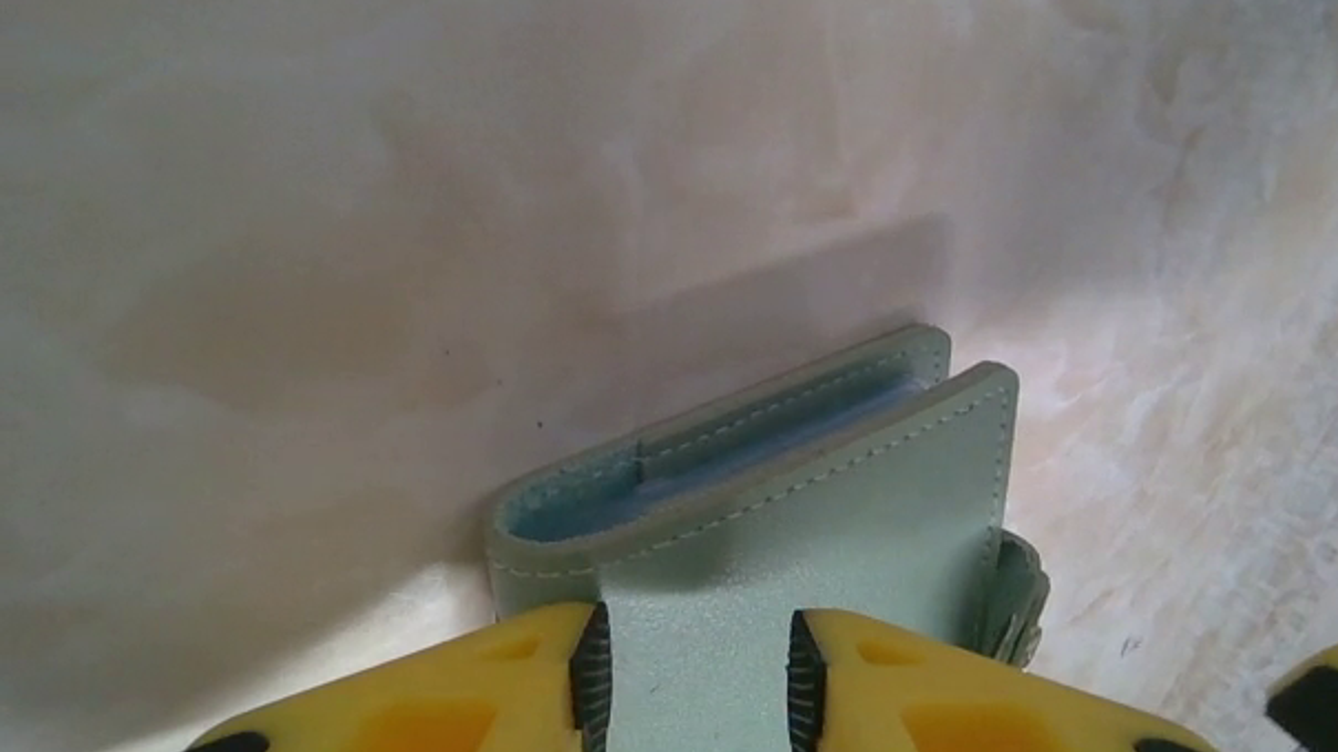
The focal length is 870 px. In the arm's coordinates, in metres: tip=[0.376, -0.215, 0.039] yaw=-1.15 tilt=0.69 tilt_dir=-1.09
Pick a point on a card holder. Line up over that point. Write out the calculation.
Card holder: pixel (775, 500)
Going straight down, the gripper lands at: (676, 626)
Error right in the image: about 0.013 m
Error up in the image: about 0.012 m
Image right, in the arm's axes = (cos(yaw), sin(yaw)) = (cos(-1.15), sin(-1.15)) = (0.408, -0.913)
Image up, in the arm's axes = (-sin(yaw), cos(yaw)) = (0.913, 0.408)
Move = error right * image right + error up * image up = 0.013 * (0.408, -0.913) + 0.012 * (0.913, 0.408) = (0.016, -0.007) m
Goal = tip + move = (0.376, -0.215) + (0.016, -0.007) = (0.392, -0.222) m
Length of the move = sqrt(0.016^2 + (-0.007)^2) = 0.017 m
Lined up already (within 0.02 m)? 0.017 < 0.02, so yes
